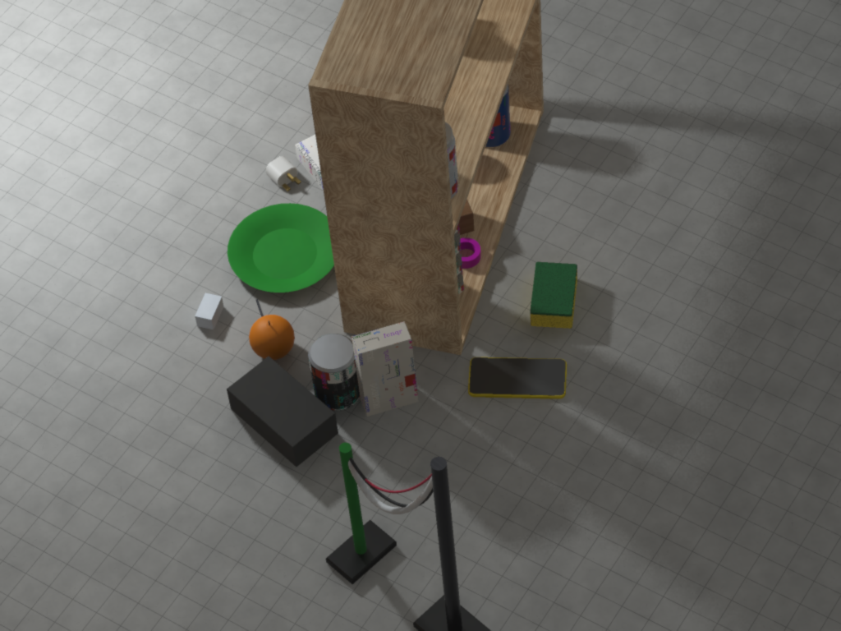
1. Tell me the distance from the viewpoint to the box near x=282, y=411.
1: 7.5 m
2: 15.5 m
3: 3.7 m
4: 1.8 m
3
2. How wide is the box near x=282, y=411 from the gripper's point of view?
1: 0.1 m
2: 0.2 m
1
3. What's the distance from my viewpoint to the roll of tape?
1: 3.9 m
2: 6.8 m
1
